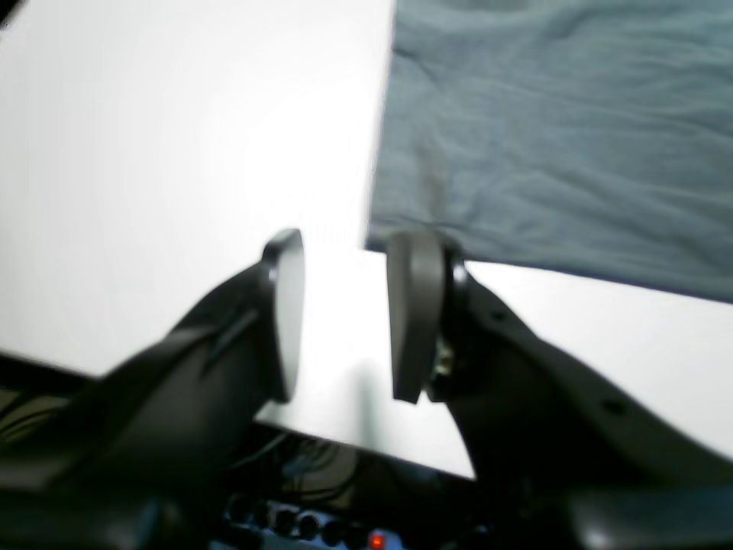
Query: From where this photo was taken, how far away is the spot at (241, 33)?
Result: 9.4 inches
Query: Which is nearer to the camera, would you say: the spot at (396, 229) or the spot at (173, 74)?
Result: the spot at (396, 229)
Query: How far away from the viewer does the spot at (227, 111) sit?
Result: 8.6 inches
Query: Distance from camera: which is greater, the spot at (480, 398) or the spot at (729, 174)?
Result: the spot at (729, 174)
